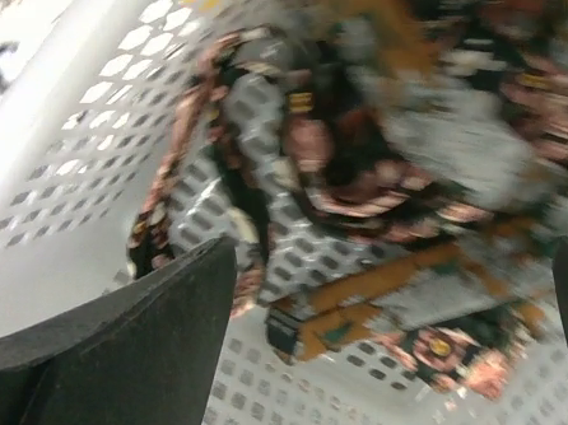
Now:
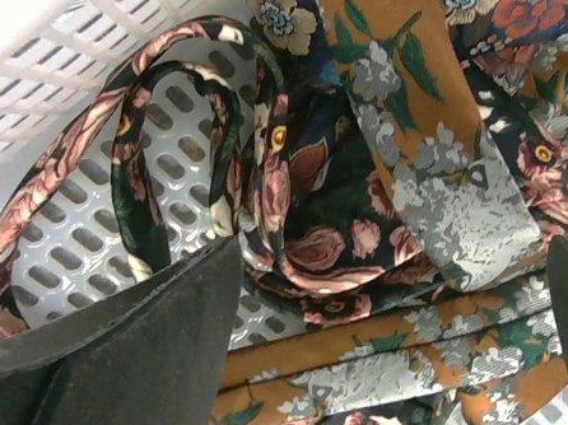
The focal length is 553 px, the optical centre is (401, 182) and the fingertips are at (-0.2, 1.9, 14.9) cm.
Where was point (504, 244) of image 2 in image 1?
[499, 161]
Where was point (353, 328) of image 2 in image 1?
[415, 258]
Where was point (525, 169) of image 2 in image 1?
[514, 97]
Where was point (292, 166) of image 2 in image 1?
[338, 127]
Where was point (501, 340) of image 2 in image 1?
[538, 254]
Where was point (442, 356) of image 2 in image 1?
[490, 273]
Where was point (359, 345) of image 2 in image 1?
[421, 270]
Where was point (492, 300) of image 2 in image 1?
[526, 220]
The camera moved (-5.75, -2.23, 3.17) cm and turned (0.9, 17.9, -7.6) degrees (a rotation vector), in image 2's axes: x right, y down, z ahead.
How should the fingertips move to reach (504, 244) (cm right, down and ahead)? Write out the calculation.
In image 1: (499, 161)
Lens distortion: small
Without the rotation = (499, 161) rotated by (-0.9, -17.9, 7.6) degrees = (327, 171)
Disparity in x = 327 - 504 = -177 px
Pixels from centre = 327 - 401 = -74 px
Depth = (focal length * move right - pixels from centre * move ahead) / disparity = (553 * (-5.75) - (-74) * 3.17) / (-177) = (-3179.75 - (-234.58)) / (-177) = -2945.17 / (-177) = 16.6 cm
Right of the camera = (x - centre x) * depth / focal length = (504 - 401) * 16.6 / 553 = 3.1 cm
Down from the camera = (y - centre y) * depth / focal length = (244 - 182) * 16.6 / 553 = 1.9 cm
From the fingertips = (right, down, depth) - fingertips = (3.1, 1.9, 16.6) - (-0.2, 1.9, 14.9) = (3.3, 0.0, 1.7) cm
Between the fingers? maybe
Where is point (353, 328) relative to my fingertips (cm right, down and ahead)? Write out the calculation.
In image 1: (415, 258)
Lens distortion: small
Without the rotation = (415, 258) rotated by (-0.9, -17.9, 7.6) degrees = (226, 260)
Disparity in x = 226 - 353 = -127 px
Pixels from centre = 226 - 401 = -175 px
Depth = (focal length * move right - pixels from centre * move ahead) / disparity = (553 * (-5.75) - (-175) * 3.17) / (-127) = (-3179.75 - (-554.75)) / (-127) = -2625 / (-127) = 20.7 cm
Right of the camera = (x - centre x) * depth / focal length = (353 - 401) * 20.7 / 553 = -1.8 cm
Down from the camera = (y - centre y) * depth / focal length = (328 - 182) * 20.7 / 553 = 5.5 cm
From the fingertips = (right, down, depth) - fingertips = (-1.8, 5.5, 20.7) - (-0.2, 1.9, 14.9) = (-1.6, 3.6, 5.8) cm
Between the fingers? no
